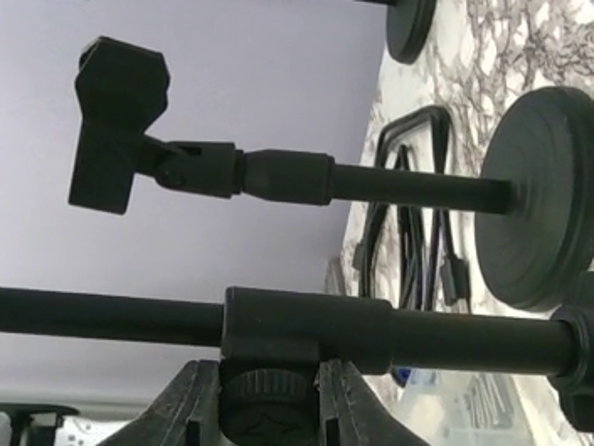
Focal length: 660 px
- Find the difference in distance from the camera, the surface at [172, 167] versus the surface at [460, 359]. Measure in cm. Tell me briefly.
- Something like 15.2cm.
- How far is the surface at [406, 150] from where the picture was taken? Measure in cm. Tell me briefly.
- About 57.4cm from the camera.
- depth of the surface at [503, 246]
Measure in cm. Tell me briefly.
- Looks like 33.2cm.
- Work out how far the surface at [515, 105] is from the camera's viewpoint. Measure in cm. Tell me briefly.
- About 33.6cm.
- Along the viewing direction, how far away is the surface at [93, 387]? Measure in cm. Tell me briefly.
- About 99.9cm.
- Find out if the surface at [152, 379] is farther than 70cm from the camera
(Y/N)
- Y
